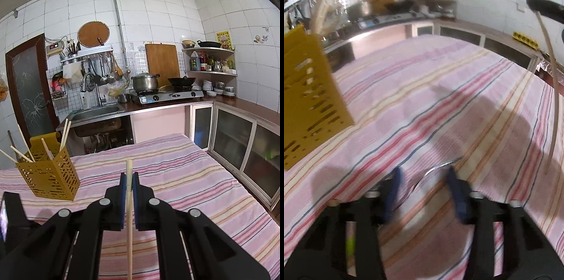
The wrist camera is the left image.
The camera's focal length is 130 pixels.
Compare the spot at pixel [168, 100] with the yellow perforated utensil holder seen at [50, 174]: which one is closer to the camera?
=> the yellow perforated utensil holder seen at [50, 174]
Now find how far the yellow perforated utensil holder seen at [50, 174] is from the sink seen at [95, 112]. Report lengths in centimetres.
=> 101.2 cm
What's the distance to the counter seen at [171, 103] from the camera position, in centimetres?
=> 111.8 cm
